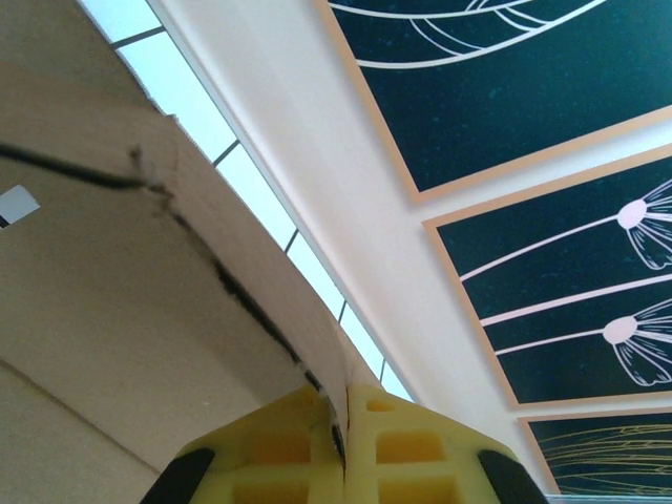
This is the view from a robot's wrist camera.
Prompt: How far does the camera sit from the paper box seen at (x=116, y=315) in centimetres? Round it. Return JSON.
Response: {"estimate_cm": 22}

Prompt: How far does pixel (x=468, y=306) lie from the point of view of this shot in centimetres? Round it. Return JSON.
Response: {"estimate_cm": 47}

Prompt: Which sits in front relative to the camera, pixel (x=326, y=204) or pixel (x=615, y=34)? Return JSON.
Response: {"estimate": "pixel (x=615, y=34)"}

